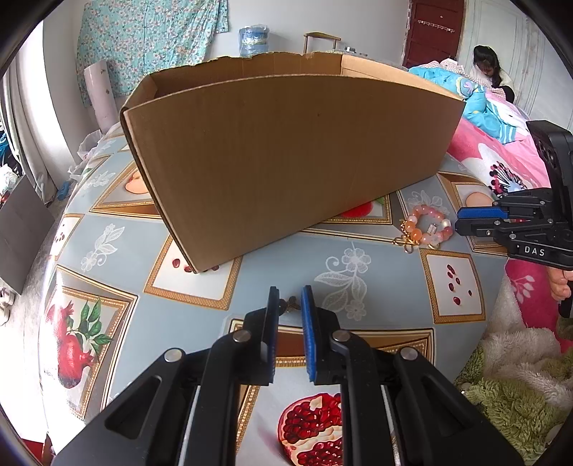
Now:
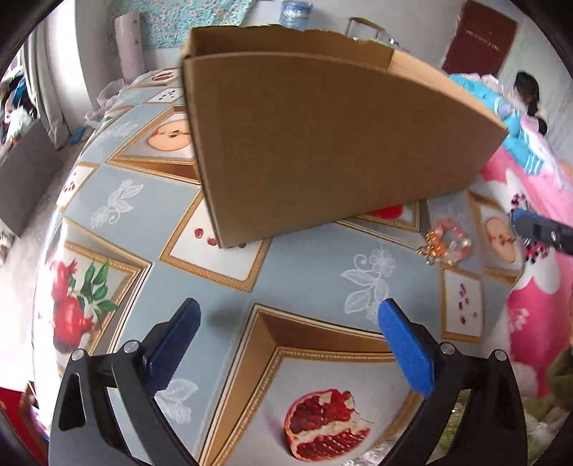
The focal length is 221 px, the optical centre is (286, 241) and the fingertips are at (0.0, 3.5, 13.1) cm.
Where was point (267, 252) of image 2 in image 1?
[239, 270]
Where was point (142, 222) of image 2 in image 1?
[126, 260]
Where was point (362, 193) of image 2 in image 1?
[328, 197]
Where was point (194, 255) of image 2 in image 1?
[173, 283]
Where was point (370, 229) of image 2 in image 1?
[339, 231]
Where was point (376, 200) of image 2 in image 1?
[343, 201]
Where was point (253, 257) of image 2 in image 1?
[227, 277]
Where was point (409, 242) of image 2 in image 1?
[382, 236]
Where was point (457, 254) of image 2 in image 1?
[438, 237]
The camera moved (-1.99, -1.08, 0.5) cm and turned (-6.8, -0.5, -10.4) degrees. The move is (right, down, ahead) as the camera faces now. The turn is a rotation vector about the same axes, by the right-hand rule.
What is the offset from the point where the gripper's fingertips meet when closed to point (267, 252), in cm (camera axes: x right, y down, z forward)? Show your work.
Match in image 1: (239, 270)
Lens distortion: small
Without the rotation = (239, 270) rotated by (6.8, 0.5, 10.4) degrees = (239, 235)
Disparity in x = 239 - 267 = -28 px
Pixels from centre = 239 - 286 = -47 px
Depth = (focal length * move right - pixels from centre * move ahead) / disparity = (221 * (-1.99) - (-47) * 0.5) / (-28) = (-439.79 - (-23.5)) / (-28) = -416.29 / (-28) = 14.9 cm
Right of the camera = (x - centre x) * depth / focal length = (267 - 286) * 14.9 / 221 = -1.3 cm
Down from the camera = (y - centre y) * depth / focal length = (252 - 241) * 14.9 / 221 = 0.7 cm
Offset = (right, down, depth) - fingertips = (-1.3, 0.7, 14.9) - (0.0, 3.5, 13.1) = (-1.3, -2.8, 1.8) cm
If I closed now, would that point be between the fingertips? no
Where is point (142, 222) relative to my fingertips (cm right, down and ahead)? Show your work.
Match in image 1: (126, 260)
Lens distortion: too large to triangulate
Estimated depth ~ 14.3 cm
Right of the camera ~ -11.1 cm
Down from the camera ~ -1.5 cm
Offset = (right, down, depth) - fingertips = (-11.1, -1.5, 14.3) - (0.0, 3.5, 13.1) = (-11.1, -5.0, 1.2) cm
If I closed now, would that point be between the fingertips? no
